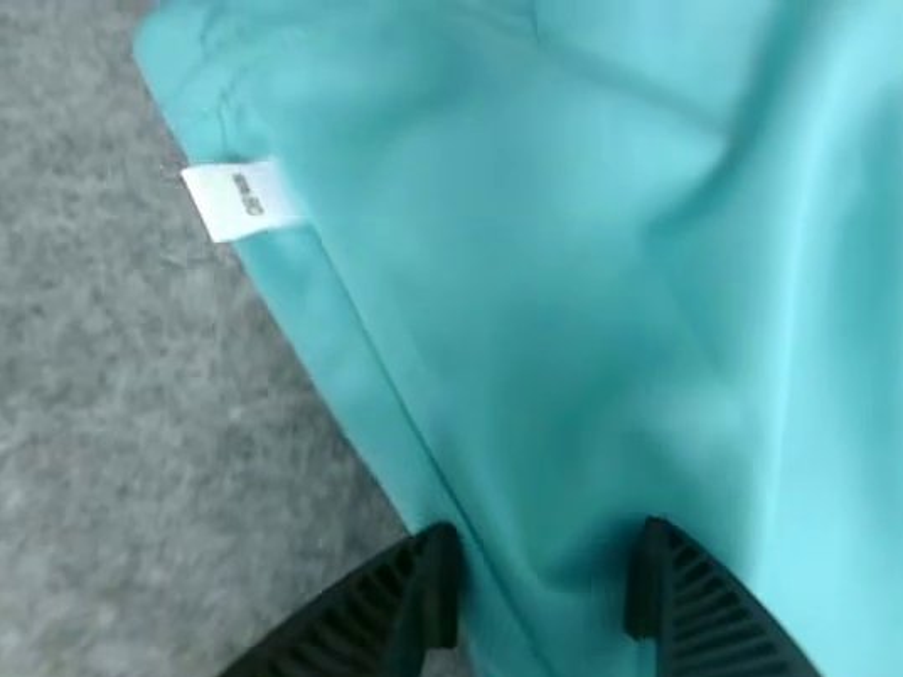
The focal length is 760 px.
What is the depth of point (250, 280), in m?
0.14
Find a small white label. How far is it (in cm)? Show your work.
Location: (240, 197)
Edges: (234, 164), (251, 233)
Apparent size = sqrt((251 - 234)^2 + (233 - 164)^2) = 71 px
Actual size: about 1.3 cm
Distance from the camera = focal length * actual size / apparent size = 760 * 1.3 / 71 = 13.9 cm
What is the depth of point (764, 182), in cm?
14.6
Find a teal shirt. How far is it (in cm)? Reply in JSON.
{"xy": [617, 270], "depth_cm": 14.4}
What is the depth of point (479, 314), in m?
0.14
